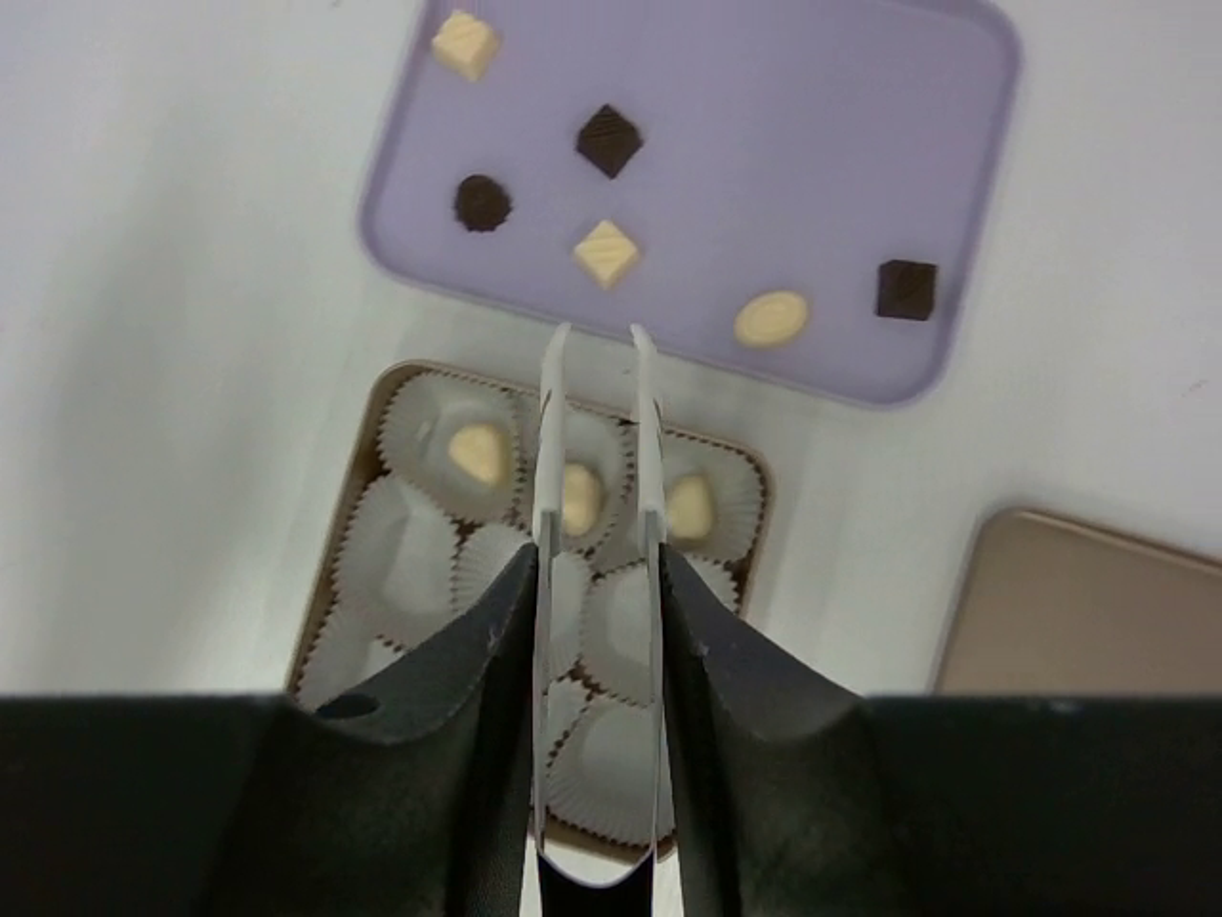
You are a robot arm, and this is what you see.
If the purple tray at pixel (825,134) is the target, which direction of camera turn would worsen the aim, left or right?
left
With the camera turning rightward, would whatever is at the centre of the current view leave the shot later or earlier than the purple tray at pixel (825,134)?
earlier
